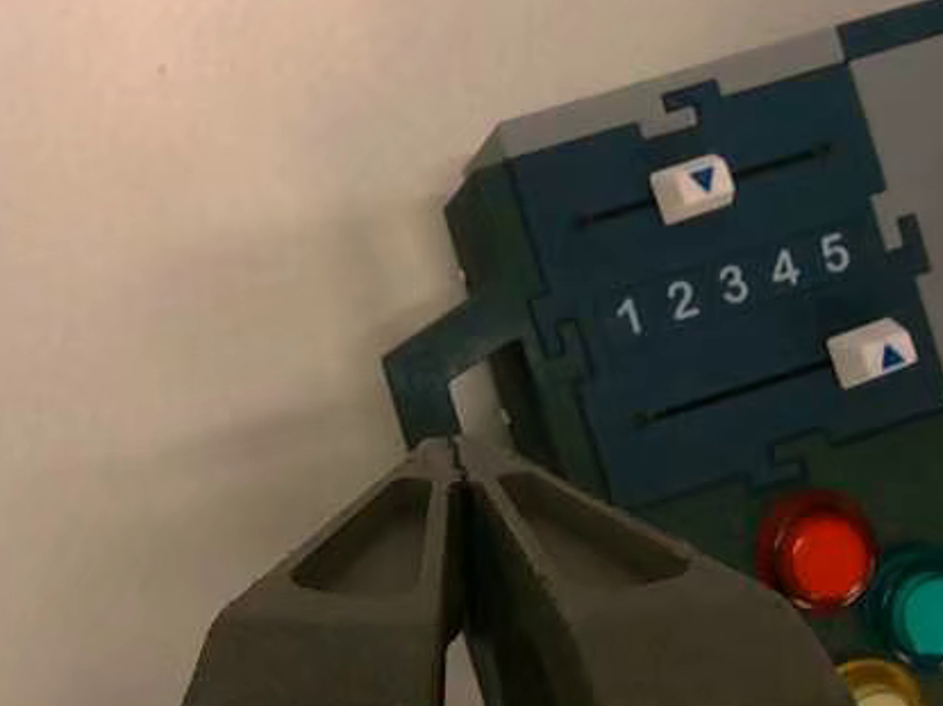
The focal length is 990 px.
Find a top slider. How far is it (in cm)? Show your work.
Pixel: (691, 187)
Edges: (656, 200), (731, 175)
Apparent size = √((731 - 656)² + (200 - 175)²) = 79 px
Physical size ≈ 2.0 cm
Depth = focal length · physical size / apparent size = 990 · 2.0 / 79 = 25.1 cm
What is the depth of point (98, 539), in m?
0.341
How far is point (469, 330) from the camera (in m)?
0.263
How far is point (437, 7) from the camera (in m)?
0.355
